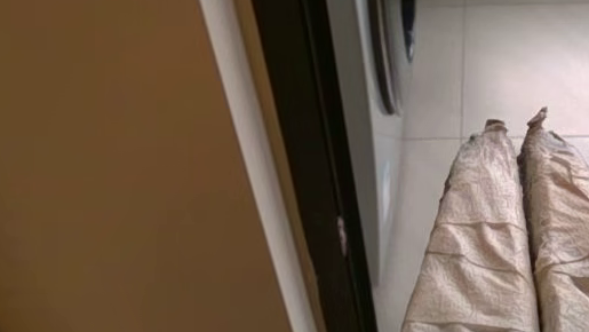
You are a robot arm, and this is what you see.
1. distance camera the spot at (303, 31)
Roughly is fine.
~24in
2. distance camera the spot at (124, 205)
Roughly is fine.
~26in
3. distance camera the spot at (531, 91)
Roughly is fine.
~66in
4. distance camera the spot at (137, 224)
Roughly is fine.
~26in
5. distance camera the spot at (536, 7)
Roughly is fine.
~77in
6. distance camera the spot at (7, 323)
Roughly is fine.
~31in
